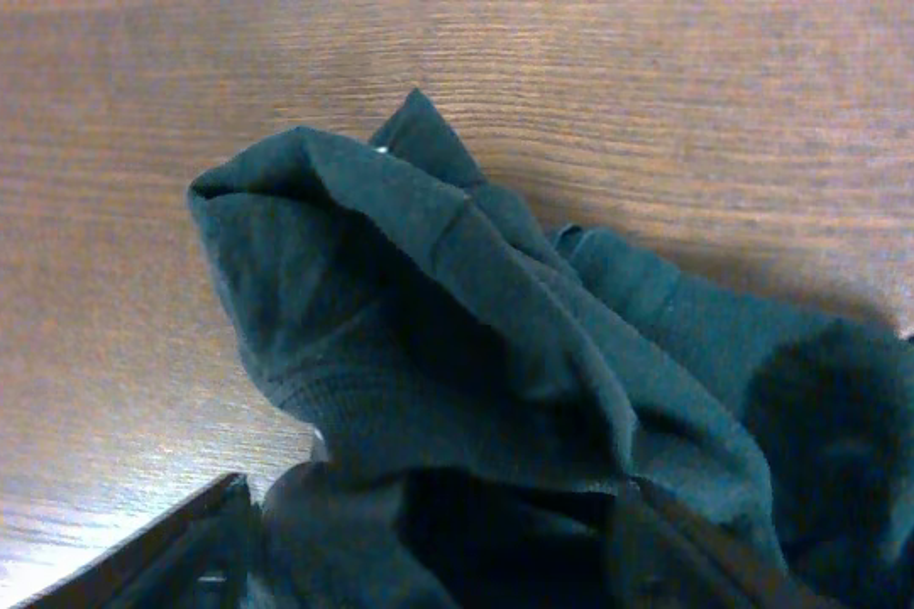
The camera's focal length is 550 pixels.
horizontal and vertical gripper correction for the black garment at (517, 371): Right: 1.7 cm and up: 1.4 cm
the black garment at (517, 371) along-axis offset from the jaw tips: 2.1 cm
